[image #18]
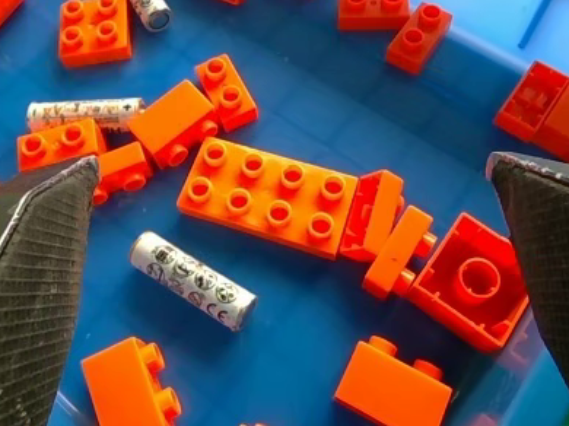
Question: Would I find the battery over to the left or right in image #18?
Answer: Left

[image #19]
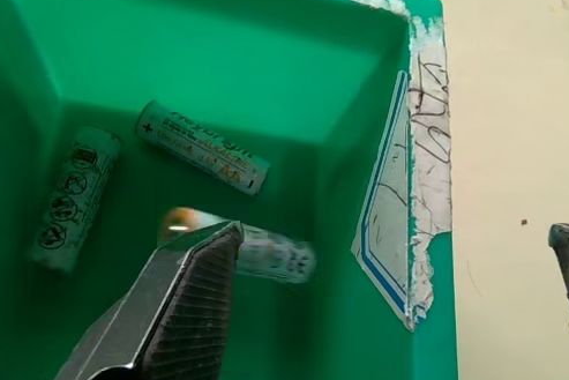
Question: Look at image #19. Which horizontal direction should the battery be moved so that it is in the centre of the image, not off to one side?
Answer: Right

